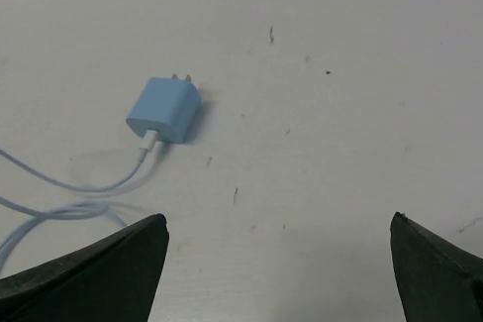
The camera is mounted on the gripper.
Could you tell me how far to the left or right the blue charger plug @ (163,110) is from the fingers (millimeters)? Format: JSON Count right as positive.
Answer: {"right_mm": -88}
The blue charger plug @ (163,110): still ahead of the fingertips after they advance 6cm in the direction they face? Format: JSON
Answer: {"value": true}
